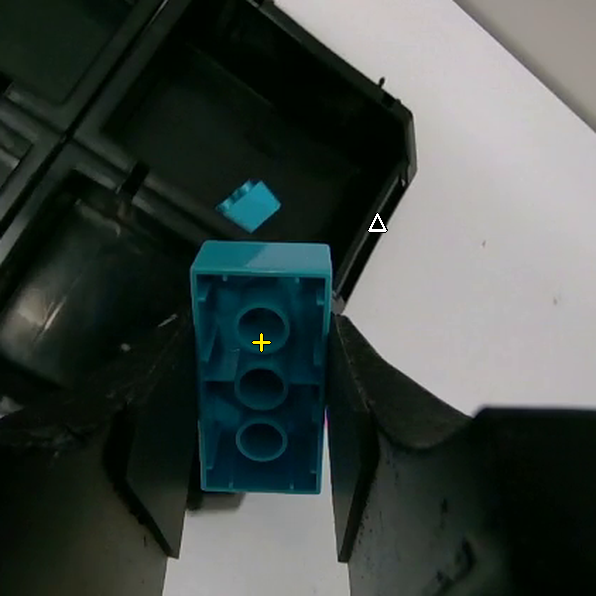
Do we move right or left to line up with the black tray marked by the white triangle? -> Right.
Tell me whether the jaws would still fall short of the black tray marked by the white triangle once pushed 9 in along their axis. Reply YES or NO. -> NO.
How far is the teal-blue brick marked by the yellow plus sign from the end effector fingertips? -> 0.6 in.
